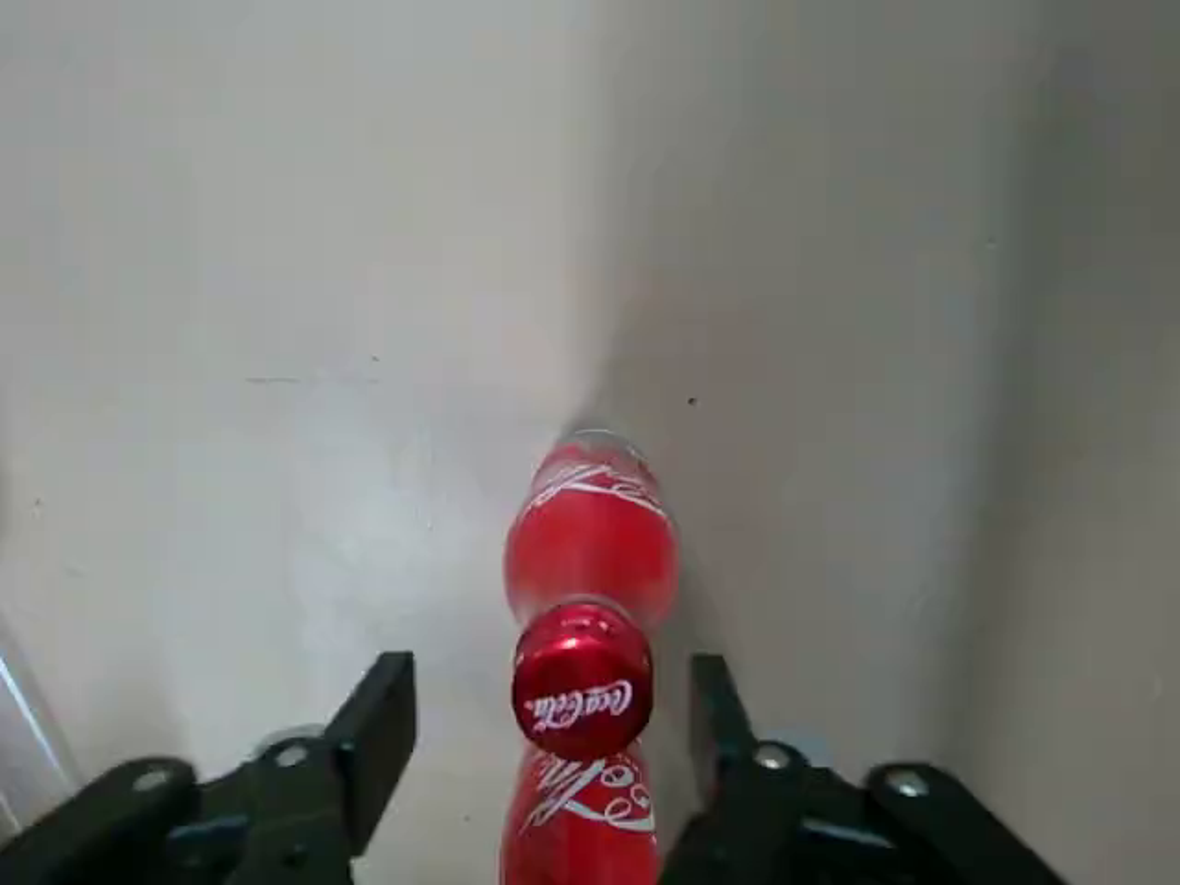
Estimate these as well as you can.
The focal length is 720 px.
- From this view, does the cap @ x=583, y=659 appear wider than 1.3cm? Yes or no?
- Yes
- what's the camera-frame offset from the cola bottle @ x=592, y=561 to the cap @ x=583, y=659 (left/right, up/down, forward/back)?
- 0.2cm left, then 1.2cm down, then 4.4cm back
